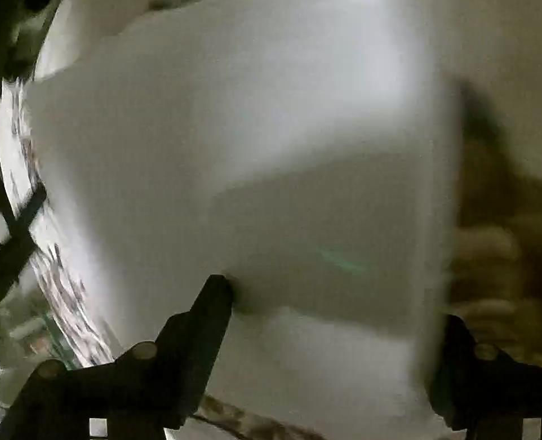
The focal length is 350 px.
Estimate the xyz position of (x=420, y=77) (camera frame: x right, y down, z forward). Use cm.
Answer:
(4.2, -4.0, 8.6)

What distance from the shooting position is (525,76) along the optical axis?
7.1 centimetres

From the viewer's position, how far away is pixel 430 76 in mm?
85

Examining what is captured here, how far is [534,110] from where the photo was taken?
0.239ft

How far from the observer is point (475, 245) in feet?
0.32

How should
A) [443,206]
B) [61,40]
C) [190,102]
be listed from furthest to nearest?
[61,40] > [190,102] > [443,206]

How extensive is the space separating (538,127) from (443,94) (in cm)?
3.0

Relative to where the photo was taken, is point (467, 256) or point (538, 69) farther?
point (467, 256)

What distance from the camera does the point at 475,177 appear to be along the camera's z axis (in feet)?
0.30

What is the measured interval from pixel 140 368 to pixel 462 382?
0.08 metres

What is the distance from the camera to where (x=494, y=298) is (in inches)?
3.90

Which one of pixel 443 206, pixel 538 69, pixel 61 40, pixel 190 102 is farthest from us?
pixel 61 40

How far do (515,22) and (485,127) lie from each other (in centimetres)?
3.3

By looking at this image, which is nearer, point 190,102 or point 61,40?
point 190,102

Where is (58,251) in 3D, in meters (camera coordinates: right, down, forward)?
(-0.265, 0.044, 0.374)

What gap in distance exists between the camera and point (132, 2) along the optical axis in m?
0.15

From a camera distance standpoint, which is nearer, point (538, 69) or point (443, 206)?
point (538, 69)

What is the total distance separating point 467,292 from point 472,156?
4.8 cm

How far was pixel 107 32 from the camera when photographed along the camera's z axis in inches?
6.80

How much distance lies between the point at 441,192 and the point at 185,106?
0.337 feet

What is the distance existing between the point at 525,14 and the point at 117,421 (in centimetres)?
14.0

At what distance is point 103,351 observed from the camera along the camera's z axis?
413mm

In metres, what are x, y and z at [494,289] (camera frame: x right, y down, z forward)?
(0.074, 0.025, 0.098)
